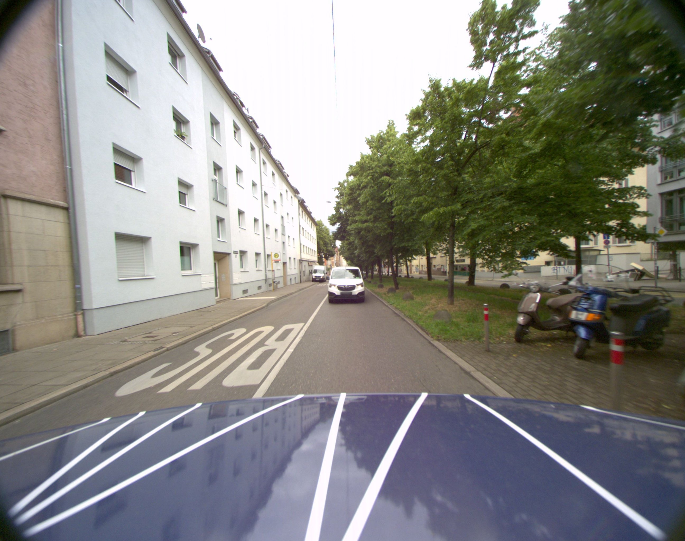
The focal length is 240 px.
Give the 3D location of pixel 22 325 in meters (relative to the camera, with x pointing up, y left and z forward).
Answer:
(-1.16, 7.16, 5.35)

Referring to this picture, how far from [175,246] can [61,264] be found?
145 inches

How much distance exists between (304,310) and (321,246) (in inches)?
1897

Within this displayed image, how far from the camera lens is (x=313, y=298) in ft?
50.0

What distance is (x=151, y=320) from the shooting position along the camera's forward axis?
27.5ft

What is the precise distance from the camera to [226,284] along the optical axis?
1421 centimetres

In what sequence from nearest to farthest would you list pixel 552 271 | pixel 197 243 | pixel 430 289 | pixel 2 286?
pixel 2 286 → pixel 197 243 → pixel 430 289 → pixel 552 271

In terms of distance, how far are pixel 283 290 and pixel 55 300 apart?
16.5 metres

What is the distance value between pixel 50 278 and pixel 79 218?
162 cm

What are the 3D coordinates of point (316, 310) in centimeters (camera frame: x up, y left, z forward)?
(-160, 119, 1040)

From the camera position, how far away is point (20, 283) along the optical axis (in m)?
5.34

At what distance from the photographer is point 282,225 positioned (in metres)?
26.7

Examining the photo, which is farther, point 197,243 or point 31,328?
point 197,243

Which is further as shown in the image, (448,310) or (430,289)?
(430,289)

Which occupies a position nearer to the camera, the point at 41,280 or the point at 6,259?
the point at 6,259

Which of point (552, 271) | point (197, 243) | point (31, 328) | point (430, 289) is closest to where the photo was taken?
point (31, 328)

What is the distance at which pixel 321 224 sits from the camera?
6022cm

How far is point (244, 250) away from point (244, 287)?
2.50 meters

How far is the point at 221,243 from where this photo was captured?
13.4m

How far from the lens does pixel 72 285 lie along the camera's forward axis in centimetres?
619

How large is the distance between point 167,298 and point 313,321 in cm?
581

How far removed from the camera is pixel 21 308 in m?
5.33

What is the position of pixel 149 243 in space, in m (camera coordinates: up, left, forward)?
(1.06, 6.84, 8.46)
